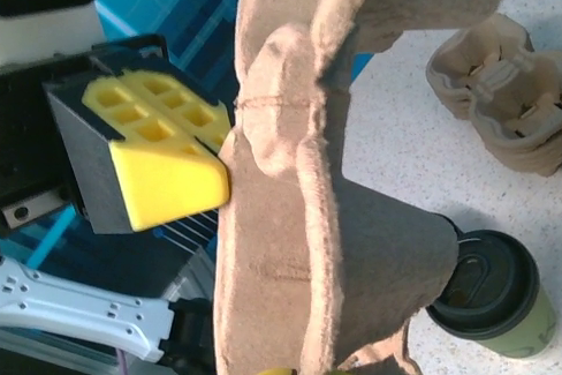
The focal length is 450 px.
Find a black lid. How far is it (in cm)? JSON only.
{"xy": [492, 290], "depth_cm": 32.3}
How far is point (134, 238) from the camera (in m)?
0.809
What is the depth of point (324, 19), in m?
0.073
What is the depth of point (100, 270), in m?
0.800
